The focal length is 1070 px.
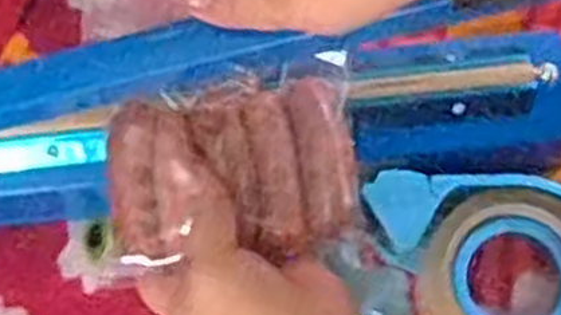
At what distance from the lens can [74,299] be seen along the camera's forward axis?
637 mm

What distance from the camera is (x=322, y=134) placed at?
0.570 meters

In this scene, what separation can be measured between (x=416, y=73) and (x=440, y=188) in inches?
2.71

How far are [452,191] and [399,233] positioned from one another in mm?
40

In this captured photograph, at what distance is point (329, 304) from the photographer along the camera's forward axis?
0.505m

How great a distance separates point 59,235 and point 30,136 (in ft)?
0.315

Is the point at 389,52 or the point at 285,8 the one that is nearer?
the point at 285,8

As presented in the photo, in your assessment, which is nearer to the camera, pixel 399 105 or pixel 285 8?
pixel 285 8

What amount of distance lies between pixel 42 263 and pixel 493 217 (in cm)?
27.0

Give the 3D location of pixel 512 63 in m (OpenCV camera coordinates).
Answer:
(0.129, -0.053, 0.602)

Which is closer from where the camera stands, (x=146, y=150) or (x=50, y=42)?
(x=146, y=150)

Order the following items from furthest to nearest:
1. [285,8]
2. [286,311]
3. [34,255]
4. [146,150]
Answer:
[34,255]
[146,150]
[286,311]
[285,8]

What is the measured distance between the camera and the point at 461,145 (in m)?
0.616

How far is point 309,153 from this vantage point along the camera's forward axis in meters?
0.569

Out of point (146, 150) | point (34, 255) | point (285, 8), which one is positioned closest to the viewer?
point (285, 8)

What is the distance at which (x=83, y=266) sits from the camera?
0.638 meters

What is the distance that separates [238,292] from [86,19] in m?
0.233

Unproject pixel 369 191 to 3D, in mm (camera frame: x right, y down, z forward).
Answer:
(51, 19, 607)

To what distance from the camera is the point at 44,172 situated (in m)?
0.600

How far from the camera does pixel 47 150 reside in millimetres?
590

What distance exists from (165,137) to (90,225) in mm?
114

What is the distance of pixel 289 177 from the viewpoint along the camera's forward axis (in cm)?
56.5

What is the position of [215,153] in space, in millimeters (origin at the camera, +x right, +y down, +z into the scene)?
(-34, -2, 563)
